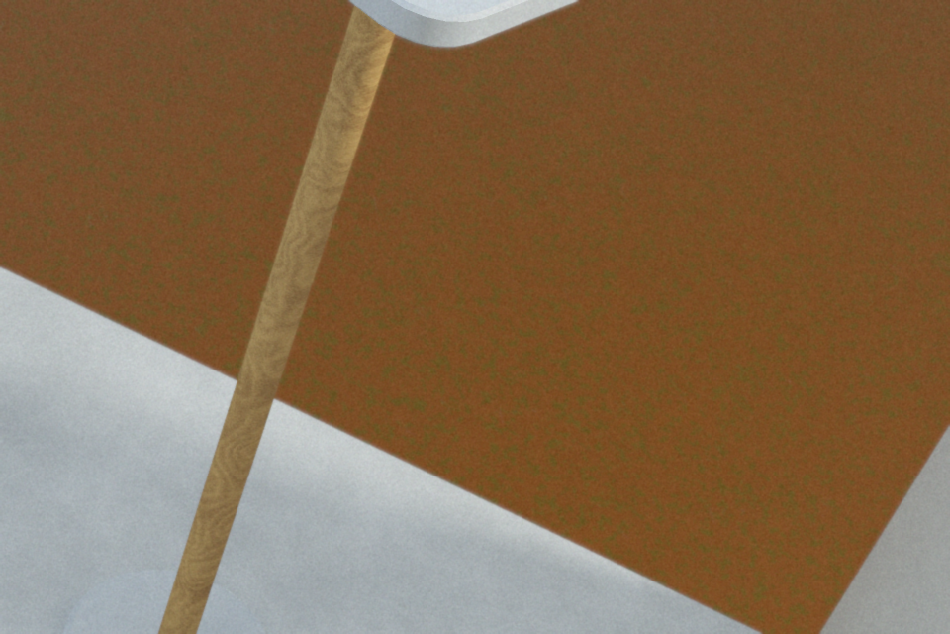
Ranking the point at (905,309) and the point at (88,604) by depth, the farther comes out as the point at (905,309).
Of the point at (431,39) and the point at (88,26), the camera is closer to the point at (431,39).
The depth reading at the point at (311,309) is 2.07 m.
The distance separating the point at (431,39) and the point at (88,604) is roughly 0.28 m.
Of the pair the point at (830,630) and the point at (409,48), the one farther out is the point at (409,48).
